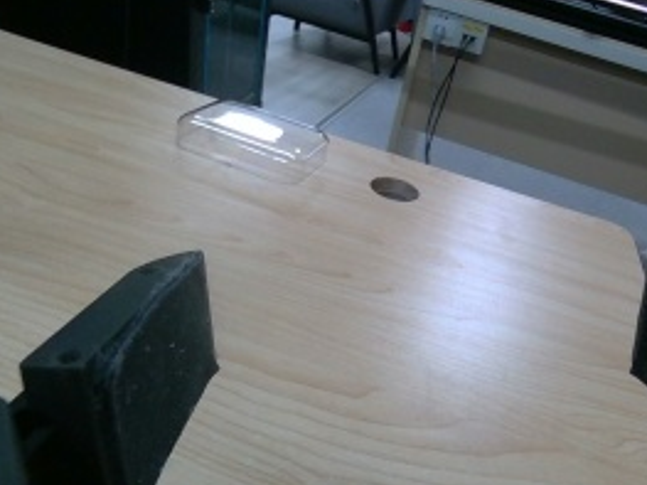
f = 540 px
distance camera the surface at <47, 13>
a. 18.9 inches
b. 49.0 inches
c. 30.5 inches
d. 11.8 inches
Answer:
b
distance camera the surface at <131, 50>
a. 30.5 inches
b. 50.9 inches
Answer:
b
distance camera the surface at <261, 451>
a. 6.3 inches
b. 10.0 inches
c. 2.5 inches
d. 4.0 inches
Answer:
b
